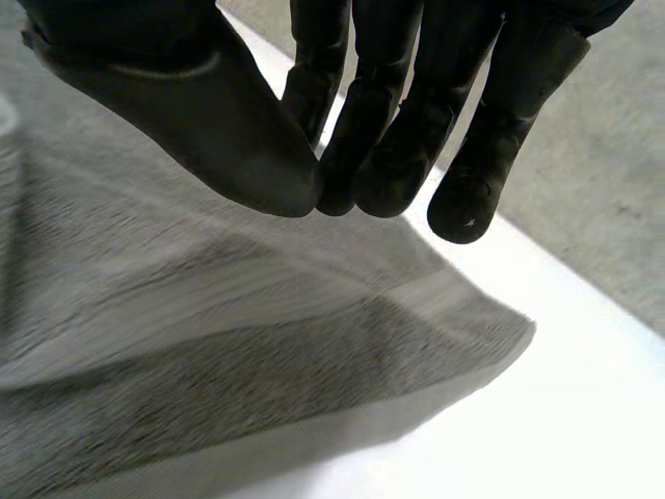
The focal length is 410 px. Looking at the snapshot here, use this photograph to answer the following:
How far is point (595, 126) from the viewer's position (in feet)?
1.796

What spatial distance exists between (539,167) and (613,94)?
0.407ft

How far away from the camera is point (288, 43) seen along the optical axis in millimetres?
743

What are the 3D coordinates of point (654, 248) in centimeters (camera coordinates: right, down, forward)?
(44.2, 0.4, 55.1)

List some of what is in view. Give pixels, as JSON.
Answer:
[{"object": "towel", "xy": [208, 343]}]

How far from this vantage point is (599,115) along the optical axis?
0.543 meters

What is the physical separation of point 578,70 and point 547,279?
282 millimetres

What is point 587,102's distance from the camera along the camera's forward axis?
545mm

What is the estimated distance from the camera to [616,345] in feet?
1.531

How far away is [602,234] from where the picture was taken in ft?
1.893

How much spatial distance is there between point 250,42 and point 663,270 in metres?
0.732

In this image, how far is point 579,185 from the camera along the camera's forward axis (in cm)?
57.5

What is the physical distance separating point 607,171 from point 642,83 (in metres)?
0.112

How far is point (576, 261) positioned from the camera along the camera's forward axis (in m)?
0.602

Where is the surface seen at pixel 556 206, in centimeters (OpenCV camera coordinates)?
(33.3, -5.8, 59.6)
